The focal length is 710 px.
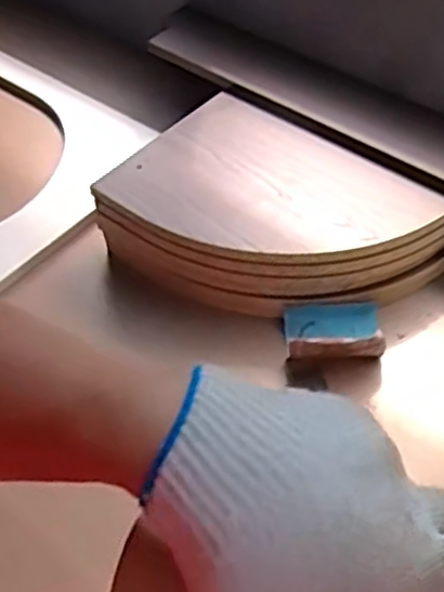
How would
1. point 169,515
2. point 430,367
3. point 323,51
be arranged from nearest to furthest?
point 169,515 < point 430,367 < point 323,51

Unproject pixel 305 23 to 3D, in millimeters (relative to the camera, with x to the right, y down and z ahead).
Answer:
(124, -405, 1011)

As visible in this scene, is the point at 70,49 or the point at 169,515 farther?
the point at 70,49

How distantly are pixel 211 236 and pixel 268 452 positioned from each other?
0.56 meters

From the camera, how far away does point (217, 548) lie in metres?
0.26

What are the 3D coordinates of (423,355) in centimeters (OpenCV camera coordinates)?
(23.6, 6.9, 82.1)

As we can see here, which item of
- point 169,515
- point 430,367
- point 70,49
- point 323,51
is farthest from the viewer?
point 70,49

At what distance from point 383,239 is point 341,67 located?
0.37 m

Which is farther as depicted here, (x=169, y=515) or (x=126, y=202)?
(x=126, y=202)

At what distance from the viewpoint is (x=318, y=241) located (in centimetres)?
79.3

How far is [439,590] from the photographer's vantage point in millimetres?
280

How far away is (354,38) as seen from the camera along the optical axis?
3.190 feet

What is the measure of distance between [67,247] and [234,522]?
0.76 m

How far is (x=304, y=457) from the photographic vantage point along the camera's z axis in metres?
0.28

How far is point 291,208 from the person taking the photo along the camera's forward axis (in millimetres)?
818

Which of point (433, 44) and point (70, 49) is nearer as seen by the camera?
point (433, 44)

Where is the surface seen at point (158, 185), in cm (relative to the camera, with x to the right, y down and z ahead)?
(-7.8, -13.7, 87.5)

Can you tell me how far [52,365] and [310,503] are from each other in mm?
117

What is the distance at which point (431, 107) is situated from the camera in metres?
0.97

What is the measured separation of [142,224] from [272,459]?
0.59m

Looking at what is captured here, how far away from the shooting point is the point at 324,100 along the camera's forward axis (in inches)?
41.74

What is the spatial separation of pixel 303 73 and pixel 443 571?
902 millimetres

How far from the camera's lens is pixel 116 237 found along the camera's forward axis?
0.91m
